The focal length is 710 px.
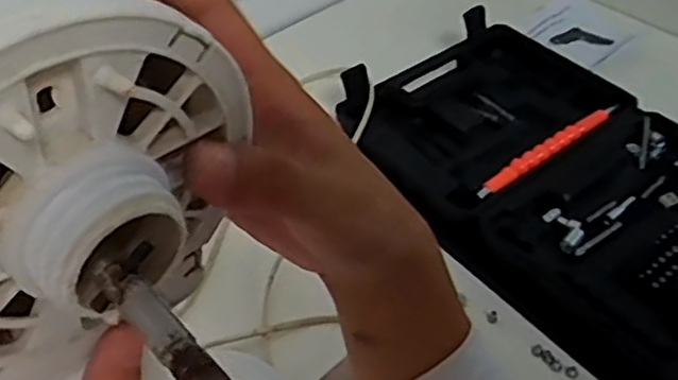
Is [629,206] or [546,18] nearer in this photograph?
[629,206]

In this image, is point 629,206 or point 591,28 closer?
point 629,206

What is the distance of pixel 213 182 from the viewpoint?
190 mm

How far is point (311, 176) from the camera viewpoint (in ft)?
0.695

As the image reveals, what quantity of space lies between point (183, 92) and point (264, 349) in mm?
343

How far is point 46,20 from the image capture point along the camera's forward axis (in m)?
0.136

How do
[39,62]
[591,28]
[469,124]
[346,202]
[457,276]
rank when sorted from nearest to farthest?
[39,62], [346,202], [457,276], [469,124], [591,28]

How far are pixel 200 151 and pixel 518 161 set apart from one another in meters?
0.414

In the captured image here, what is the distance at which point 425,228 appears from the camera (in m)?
0.277

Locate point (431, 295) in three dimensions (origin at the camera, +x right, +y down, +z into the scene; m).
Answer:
(0.037, 0.042, 0.281)

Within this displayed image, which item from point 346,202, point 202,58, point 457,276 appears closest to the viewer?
point 202,58

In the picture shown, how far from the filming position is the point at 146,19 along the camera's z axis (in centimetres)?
15.1

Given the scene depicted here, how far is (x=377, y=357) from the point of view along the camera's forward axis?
29.4cm

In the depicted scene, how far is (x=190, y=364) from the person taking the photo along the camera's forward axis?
135 mm

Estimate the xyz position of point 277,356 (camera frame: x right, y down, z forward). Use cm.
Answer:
(-4.2, 11.4, 48.9)

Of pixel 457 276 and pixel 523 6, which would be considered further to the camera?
pixel 523 6

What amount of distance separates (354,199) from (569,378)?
0.306m

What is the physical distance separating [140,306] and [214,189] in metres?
0.053

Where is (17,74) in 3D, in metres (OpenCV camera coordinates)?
(-0.062, -0.022, 0.137)

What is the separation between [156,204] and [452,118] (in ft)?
1.573

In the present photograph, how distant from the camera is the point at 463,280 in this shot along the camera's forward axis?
0.523 meters

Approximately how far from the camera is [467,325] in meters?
0.299

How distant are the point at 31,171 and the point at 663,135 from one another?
0.552 m
